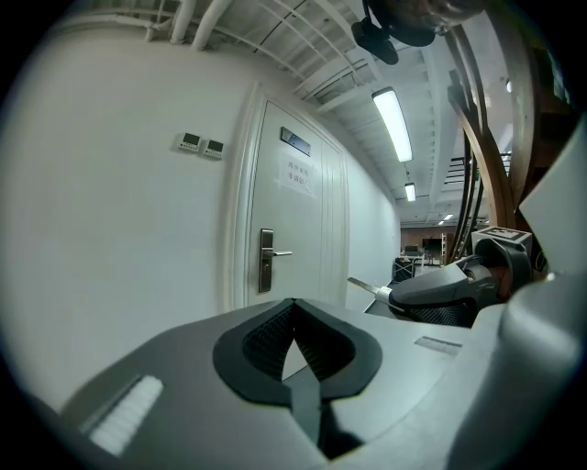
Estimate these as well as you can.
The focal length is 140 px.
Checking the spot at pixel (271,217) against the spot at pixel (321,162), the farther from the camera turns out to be the spot at pixel (321,162).
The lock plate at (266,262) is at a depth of 69 centimetres.
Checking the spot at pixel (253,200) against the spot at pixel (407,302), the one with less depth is the spot at pixel (407,302).
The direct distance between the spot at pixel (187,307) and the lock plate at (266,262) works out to 41 centimetres.
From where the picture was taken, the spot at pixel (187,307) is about 43 centimetres away.
